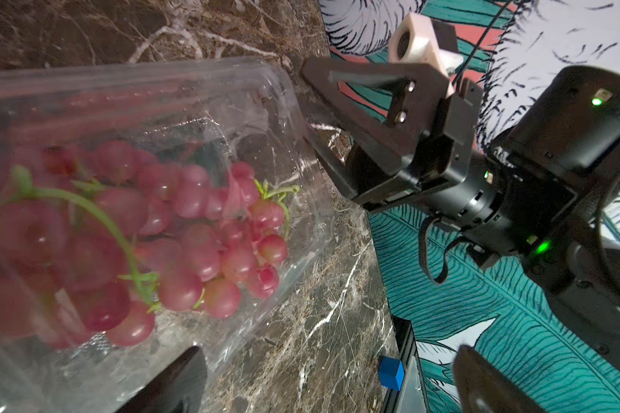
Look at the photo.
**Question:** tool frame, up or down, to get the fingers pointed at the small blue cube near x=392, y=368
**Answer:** Down

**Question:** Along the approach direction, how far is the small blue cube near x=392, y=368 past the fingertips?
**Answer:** 19.9 centimetres

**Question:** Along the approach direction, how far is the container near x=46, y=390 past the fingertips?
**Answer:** 1.0 centimetres

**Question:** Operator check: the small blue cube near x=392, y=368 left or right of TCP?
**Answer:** Right

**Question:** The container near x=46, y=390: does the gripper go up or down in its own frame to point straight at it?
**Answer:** Down

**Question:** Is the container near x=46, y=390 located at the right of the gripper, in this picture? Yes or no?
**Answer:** No

